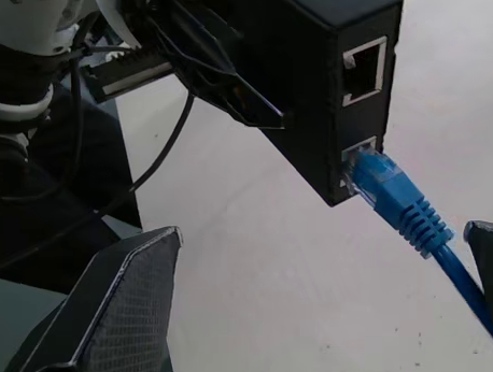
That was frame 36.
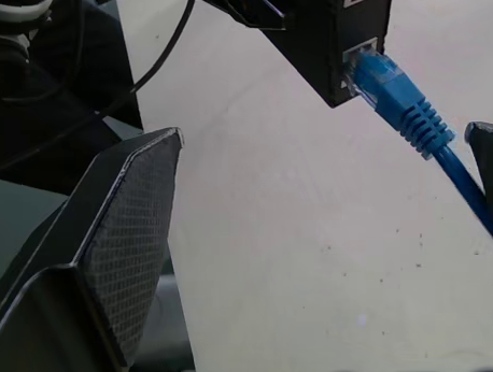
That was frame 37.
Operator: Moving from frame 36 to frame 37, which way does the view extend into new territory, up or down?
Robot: Down
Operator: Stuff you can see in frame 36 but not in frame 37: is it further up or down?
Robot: Up
